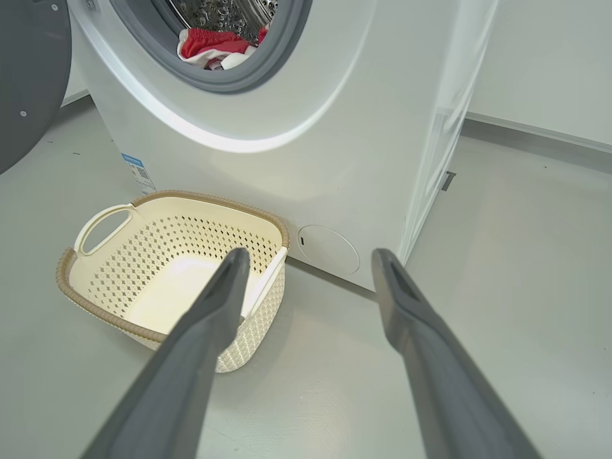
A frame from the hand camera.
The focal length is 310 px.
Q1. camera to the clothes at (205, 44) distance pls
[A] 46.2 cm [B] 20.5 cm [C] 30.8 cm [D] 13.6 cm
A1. A

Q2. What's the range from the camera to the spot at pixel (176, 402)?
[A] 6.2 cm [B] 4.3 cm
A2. A

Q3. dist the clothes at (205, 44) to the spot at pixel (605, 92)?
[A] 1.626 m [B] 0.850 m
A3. B

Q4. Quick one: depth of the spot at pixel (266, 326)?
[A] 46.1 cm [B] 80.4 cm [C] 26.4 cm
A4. A

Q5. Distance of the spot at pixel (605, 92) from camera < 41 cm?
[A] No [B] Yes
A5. A

